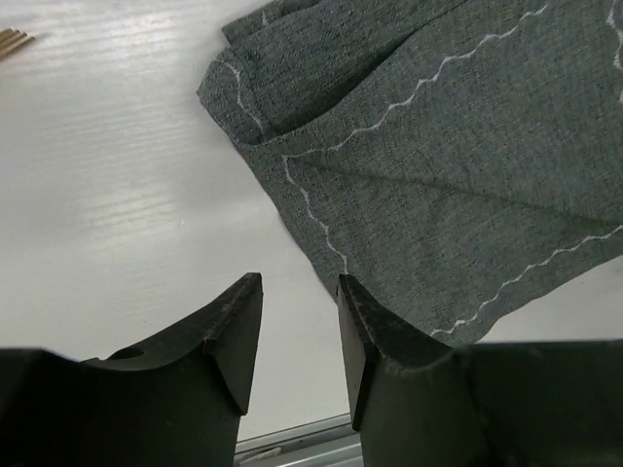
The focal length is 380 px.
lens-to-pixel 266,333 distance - 9.6 inches
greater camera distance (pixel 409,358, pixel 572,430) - pixel 409,358
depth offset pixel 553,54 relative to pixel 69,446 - 6.1 inches
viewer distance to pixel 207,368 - 3.0 inches
